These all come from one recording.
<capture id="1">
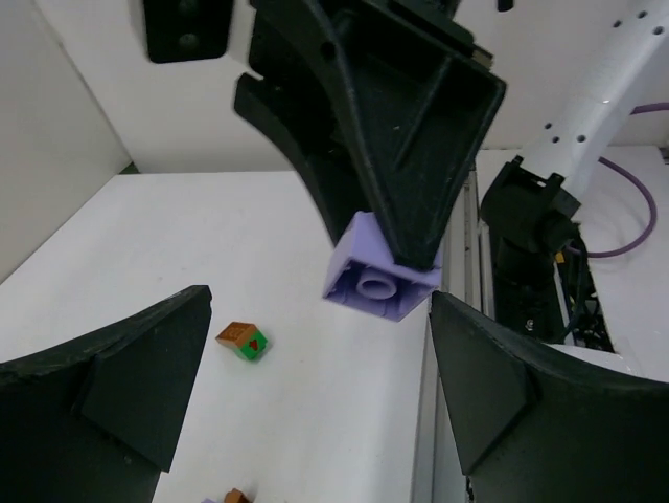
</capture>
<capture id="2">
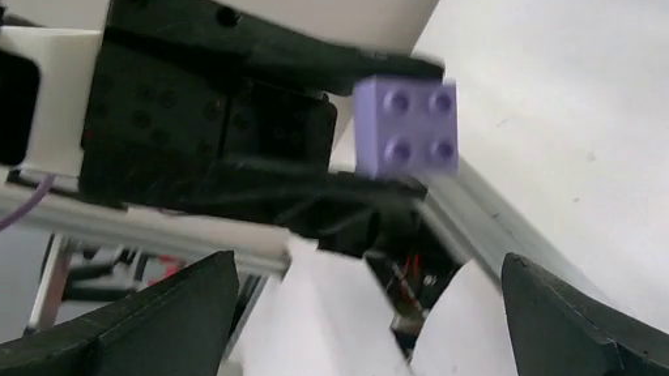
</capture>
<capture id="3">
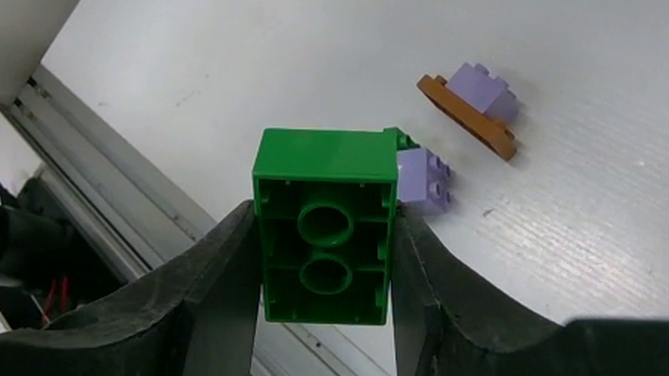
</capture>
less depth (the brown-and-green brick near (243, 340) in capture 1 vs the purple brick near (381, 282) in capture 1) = the purple brick
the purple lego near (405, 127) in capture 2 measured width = 0.035 m
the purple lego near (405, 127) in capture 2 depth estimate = 0.167 m
